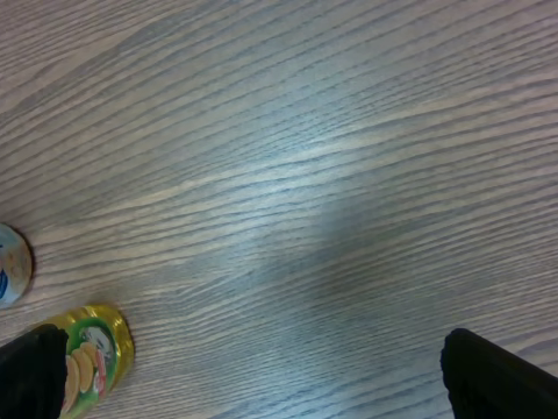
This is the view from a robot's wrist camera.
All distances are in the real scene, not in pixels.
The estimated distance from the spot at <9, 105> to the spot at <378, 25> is 0.280 meters.
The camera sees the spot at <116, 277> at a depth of 0.275 meters.
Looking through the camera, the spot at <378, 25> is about 0.255 meters away.
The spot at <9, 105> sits 0.281 meters from the camera.
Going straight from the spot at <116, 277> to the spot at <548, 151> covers 0.307 meters.
